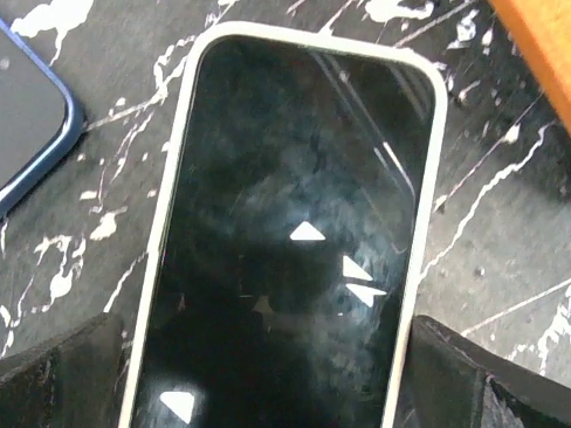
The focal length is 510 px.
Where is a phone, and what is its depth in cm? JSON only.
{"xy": [297, 193], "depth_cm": 14.3}
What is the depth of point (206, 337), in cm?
14.3
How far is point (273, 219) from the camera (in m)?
0.144
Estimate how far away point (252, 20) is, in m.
0.155
